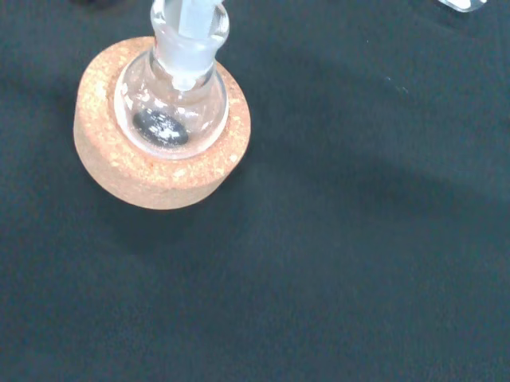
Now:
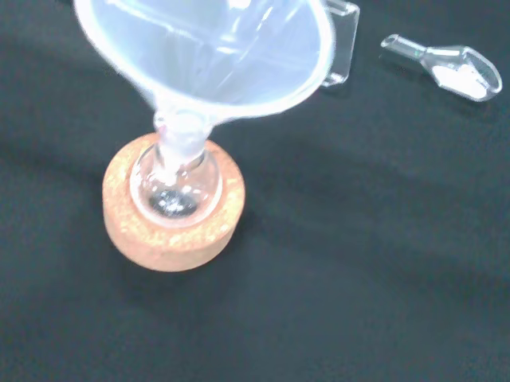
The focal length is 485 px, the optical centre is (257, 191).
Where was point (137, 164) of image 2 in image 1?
[122, 79]
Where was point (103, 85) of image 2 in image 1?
out of view
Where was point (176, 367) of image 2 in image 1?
[186, 319]
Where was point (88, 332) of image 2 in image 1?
[78, 288]
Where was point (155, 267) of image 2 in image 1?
[149, 206]
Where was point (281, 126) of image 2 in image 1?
[269, 33]
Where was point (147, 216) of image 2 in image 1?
[140, 146]
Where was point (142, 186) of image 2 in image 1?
[128, 108]
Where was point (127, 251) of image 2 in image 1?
[116, 187]
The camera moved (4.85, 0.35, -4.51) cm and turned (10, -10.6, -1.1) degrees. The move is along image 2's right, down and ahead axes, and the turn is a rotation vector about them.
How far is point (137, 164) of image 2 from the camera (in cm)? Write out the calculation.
Match in image 1: (122, 79)
Lens distortion: small
Corrected for the turn = (122, 79) rotated by (-10, 10.6, 1.1) degrees = (218, 166)
Shift in x = 218 - 137 = 81 px
Pixels from centre = 218 - 257 = -39 px
Depth = (focal length · move right - pixels from centre · move ahead) / shift = (485 · 4.85 - (-39) · (-4.51)) / 81 = (2352.25 - 175.89) / 81 = 2176.36 / 81 = 26.9 cm
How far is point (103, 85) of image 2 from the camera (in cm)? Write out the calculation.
Match in image 1: out of view, so can't triangulate
Estimated depth ≈ 33.3 cm
